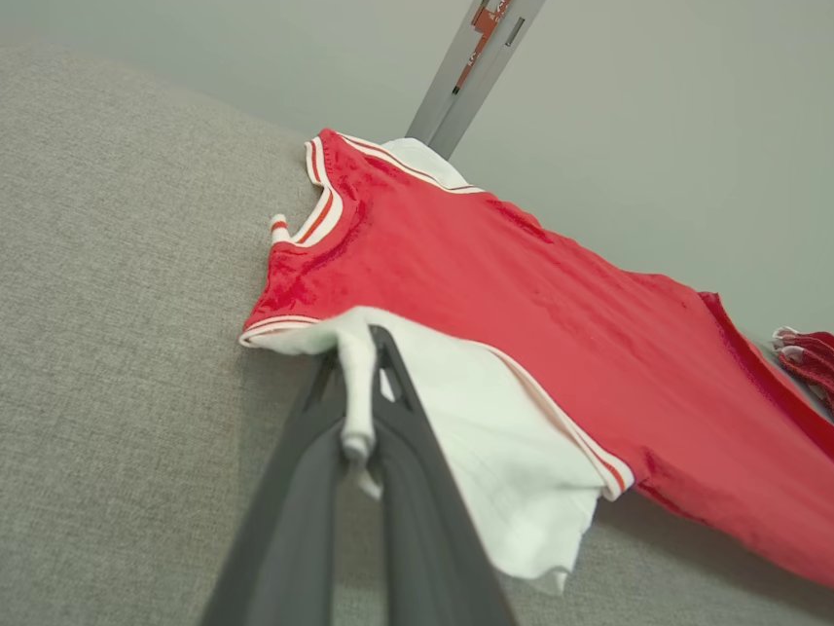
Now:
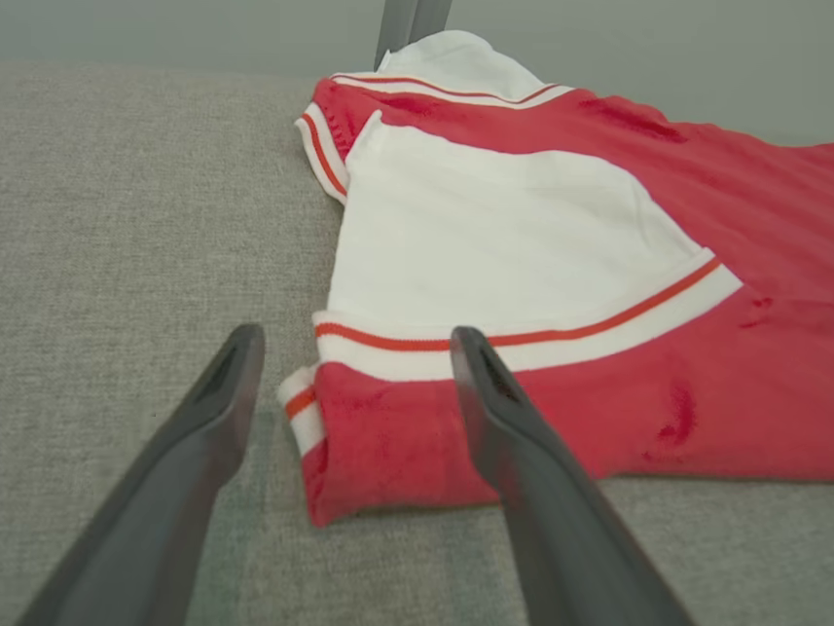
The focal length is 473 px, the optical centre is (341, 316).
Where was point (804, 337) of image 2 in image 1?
[590, 385]
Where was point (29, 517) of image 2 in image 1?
[112, 301]
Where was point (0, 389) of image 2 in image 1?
[108, 241]
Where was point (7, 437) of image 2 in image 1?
[108, 263]
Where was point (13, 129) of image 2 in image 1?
[137, 112]
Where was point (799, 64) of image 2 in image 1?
[729, 263]
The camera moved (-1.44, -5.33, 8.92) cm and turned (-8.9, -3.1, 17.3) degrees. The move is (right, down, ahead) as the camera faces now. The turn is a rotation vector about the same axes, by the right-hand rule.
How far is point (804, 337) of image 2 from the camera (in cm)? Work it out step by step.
Same point in image 1: (590, 385)
Lens distortion: too large to triangulate
Depth by eye: about 16.2 cm
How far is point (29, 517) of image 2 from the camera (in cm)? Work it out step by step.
Same point in image 1: (112, 301)
Lens distortion: small
Corrected for the turn = (112, 301) rotated by (8.9, 3.1, -17.3) degrees = (136, 293)
Shift in y = 293 - 517 = -224 px
Pixels from centre = 293 - 316 = -23 px
Depth = (focal length * move down - pixels from centre * move ahead) / shift = (473 * (-5.33) - (-23) * 8.92) / (-224) = (-2521.09 - (-205.16)) / (-224) = -2315.93 / (-224) = 10.3 cm
